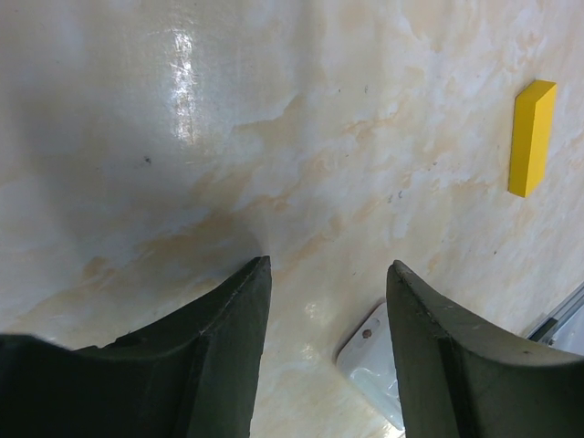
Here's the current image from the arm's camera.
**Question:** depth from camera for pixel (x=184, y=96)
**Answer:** Approximately 11.1 centimetres.

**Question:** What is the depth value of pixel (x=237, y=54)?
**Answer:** Somewhere near 11.5 centimetres.

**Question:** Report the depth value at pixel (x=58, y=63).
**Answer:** Depth: 9.2 centimetres.

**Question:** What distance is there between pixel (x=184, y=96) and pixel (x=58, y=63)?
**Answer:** Roughly 3.0 centimetres.

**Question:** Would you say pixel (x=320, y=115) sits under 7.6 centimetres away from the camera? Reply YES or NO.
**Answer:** NO

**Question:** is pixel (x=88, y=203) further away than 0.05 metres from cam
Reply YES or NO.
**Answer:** YES

